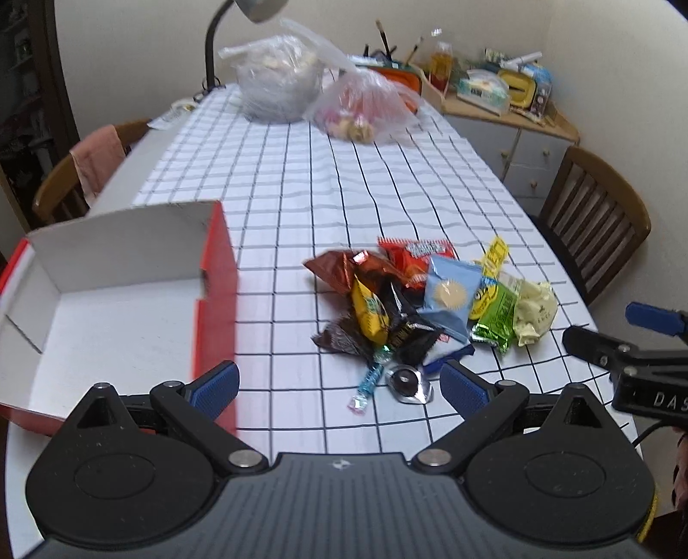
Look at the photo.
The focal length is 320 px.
Operator: What's the real length of the small yellow packet at (373,321), longest dimension?
Robot: 6.2 centimeters.
Operator: quick check: the green packet at (493,329) or the small yellow packet at (373,321) closer to cam?
Robot: The small yellow packet.
Operator: Find the depth of the box at (127,297).
Robot: 33.4 centimeters.
